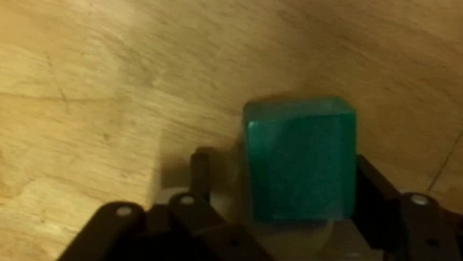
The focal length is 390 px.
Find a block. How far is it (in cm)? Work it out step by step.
Pixel: (302, 166)
Edges: (246, 165), (356, 157)
Size in pixels = sqrt((356 - 246)^2 + (165 - 157)^2) = 110 px
Physical size ≈ 3.9 cm
Distance = focal length * physical size / size in pixels = 390 * 3.9 / 110 = 13.8 cm
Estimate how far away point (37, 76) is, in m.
0.163
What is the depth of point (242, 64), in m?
0.154
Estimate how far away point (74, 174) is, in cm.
17.5
